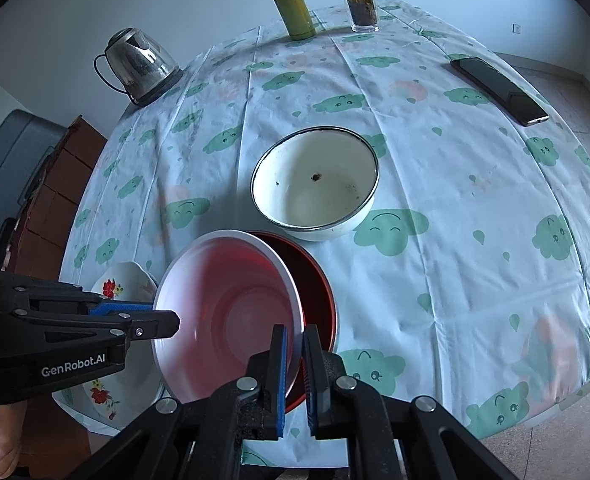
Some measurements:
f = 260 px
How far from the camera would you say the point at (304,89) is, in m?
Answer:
About 0.338 meters
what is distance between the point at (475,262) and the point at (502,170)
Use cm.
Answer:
About 11.4 centimeters
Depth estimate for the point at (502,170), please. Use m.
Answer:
About 0.196 meters
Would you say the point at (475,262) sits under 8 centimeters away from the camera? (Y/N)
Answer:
N
